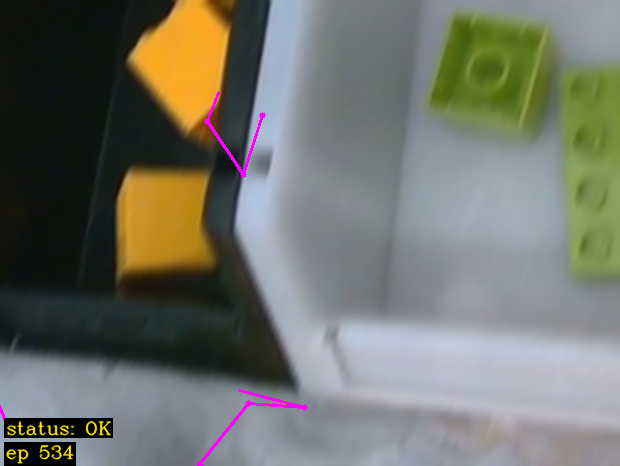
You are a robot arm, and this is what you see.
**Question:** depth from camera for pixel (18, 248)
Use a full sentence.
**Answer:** The distance from the camera to pixel (18, 248) is 30.7 cm.

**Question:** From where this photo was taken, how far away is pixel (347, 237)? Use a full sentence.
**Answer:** In camera coordinates, pixel (347, 237) has a depth of 24.8 cm.

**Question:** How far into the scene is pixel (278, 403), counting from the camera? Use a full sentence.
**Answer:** Relative to the camera, pixel (278, 403) sits at a depth of 29.1 cm.

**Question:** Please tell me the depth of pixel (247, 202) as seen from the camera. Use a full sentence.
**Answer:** Looking through the camera, pixel (247, 202) is about 21.5 cm away.

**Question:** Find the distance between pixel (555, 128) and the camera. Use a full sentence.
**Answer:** The distance between the lens and pixel (555, 128) is 25.9 cm.

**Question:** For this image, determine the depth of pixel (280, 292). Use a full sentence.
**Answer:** The range from the camera to pixel (280, 292) is 22.6 cm.

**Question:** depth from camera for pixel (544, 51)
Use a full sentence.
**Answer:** From the look of it, pixel (544, 51) is 24.5 cm from the camera.

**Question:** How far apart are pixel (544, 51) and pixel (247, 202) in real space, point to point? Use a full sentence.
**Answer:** The straight-line distance between pixel (544, 51) and pixel (247, 202) is 10.1 cm.

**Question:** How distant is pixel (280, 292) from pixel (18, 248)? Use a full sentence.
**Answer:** Pixel (280, 292) lies at a distance from pixel (18, 248) of about 12.1 cm.

